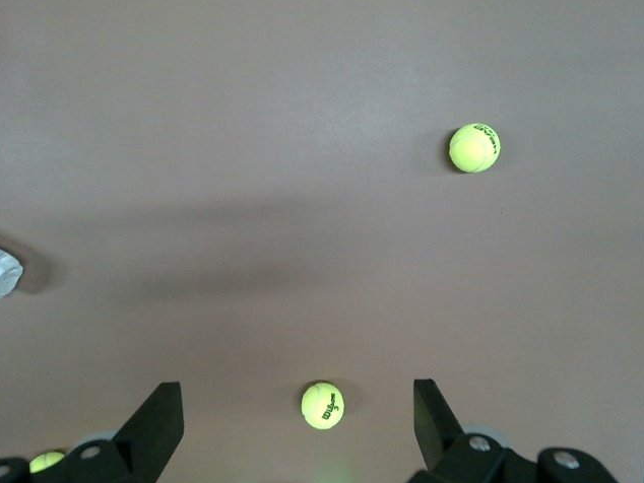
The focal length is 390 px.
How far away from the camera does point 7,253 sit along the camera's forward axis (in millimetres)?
589

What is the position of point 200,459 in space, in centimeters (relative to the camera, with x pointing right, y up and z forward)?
(-21.2, -38.0, 67.9)

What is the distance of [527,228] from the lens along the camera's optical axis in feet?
2.00

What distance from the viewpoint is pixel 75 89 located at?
1.781 ft

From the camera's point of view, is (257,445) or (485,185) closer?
(485,185)

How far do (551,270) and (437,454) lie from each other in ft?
1.98

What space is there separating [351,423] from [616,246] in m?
0.52

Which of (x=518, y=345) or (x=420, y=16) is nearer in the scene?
(x=420, y=16)

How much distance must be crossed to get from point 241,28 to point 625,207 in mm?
634

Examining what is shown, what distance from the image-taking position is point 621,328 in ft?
2.14

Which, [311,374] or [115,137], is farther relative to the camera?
[311,374]

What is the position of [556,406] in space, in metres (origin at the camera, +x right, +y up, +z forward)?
(0.412, -0.290, 0.681)

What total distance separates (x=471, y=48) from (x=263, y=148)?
32.6 centimetres

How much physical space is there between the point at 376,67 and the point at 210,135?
25.3 cm

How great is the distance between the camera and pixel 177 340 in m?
0.63

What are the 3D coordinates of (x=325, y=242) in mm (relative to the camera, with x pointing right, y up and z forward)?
(5, -1, 603)

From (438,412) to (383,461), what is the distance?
2.192ft

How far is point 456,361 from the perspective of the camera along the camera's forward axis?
0.66 meters

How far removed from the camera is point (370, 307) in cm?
62.8

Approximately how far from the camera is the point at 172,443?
139 millimetres

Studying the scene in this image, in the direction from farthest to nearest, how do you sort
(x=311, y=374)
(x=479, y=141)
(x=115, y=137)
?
1. (x=311, y=374)
2. (x=115, y=137)
3. (x=479, y=141)

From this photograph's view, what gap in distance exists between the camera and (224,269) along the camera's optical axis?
1.991ft

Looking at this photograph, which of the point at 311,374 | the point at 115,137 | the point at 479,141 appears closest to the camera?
the point at 479,141
